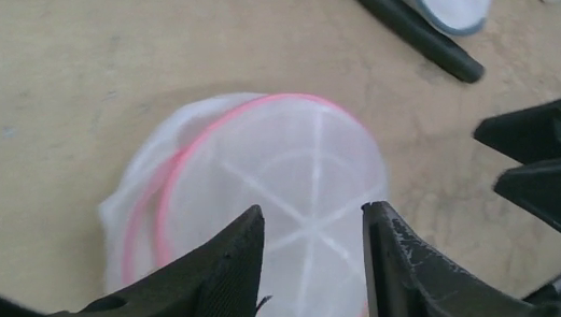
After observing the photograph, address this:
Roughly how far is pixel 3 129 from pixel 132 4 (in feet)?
0.342

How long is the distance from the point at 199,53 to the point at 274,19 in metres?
0.069

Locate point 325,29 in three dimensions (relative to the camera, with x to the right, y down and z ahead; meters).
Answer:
(0.038, -0.107, 0.375)

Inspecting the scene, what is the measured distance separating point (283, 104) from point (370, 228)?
0.175 metres

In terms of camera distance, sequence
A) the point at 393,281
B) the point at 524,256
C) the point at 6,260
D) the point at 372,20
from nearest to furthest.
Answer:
1. the point at 393,281
2. the point at 6,260
3. the point at 372,20
4. the point at 524,256

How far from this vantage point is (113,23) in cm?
29.3

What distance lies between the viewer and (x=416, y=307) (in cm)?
7.0

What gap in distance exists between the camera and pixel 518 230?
47.0cm

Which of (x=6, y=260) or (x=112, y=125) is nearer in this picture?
(x=6, y=260)

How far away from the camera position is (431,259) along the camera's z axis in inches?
3.72

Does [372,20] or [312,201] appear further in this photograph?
[372,20]

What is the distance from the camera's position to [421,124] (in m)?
0.417

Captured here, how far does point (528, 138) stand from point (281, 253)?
0.159 metres

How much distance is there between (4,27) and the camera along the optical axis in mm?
265

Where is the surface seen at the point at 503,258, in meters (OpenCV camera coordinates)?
(0.227, 0.103, 0.450)

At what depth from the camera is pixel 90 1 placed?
28.8 centimetres

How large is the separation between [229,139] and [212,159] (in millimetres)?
17

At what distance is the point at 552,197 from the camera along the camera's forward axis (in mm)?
204

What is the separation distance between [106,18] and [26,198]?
112 millimetres

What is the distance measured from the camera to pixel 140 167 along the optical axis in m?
0.283

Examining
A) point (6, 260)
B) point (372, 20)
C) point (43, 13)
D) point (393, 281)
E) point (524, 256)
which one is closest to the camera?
point (393, 281)

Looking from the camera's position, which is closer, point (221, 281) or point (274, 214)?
point (221, 281)

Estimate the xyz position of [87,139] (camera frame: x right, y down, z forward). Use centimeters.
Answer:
(-10.7, -1.1, 27.8)
